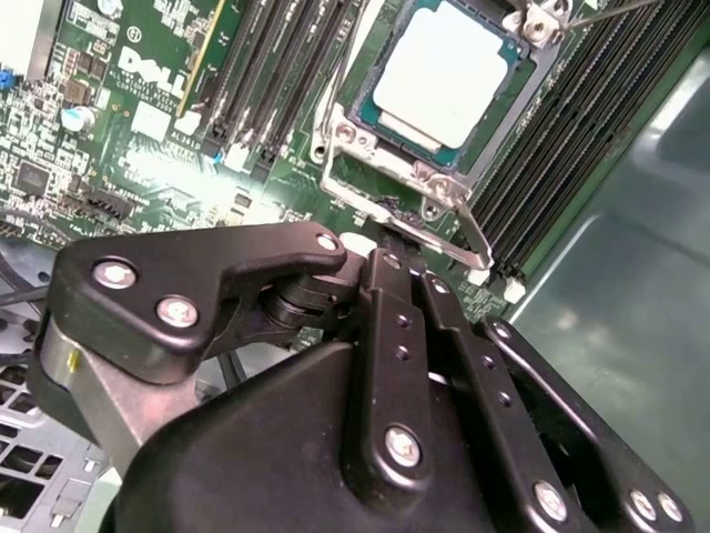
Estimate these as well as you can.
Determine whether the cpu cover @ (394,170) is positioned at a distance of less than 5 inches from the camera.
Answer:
no
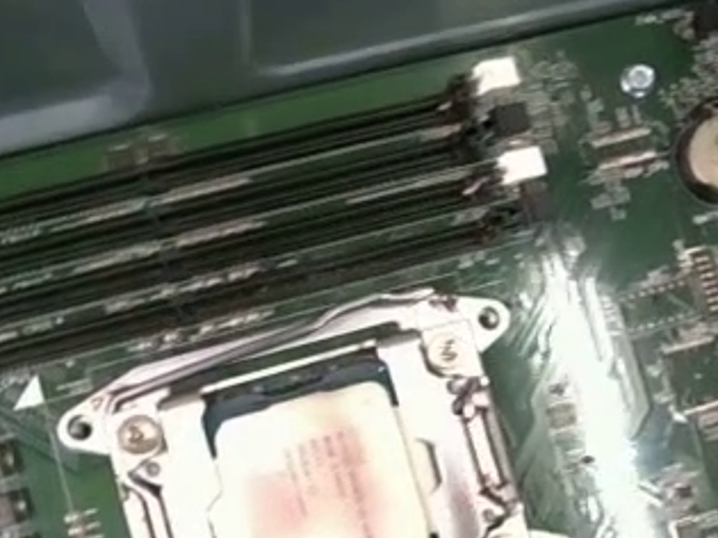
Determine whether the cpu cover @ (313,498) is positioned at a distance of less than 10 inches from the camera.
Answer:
yes
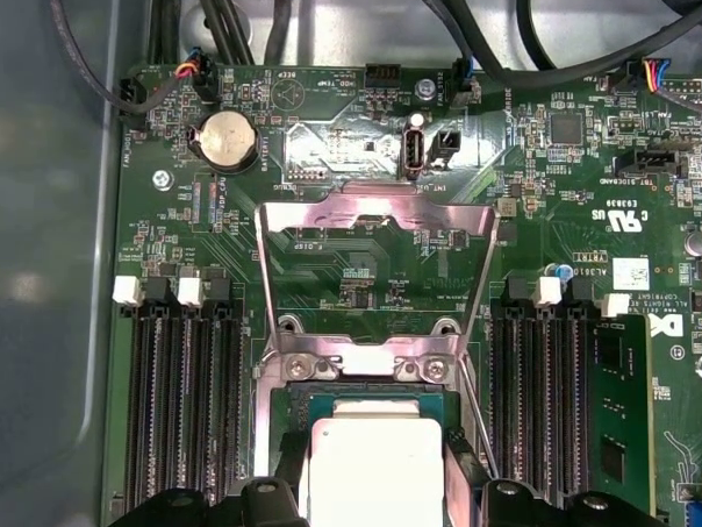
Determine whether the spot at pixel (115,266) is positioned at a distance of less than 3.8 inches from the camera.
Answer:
no
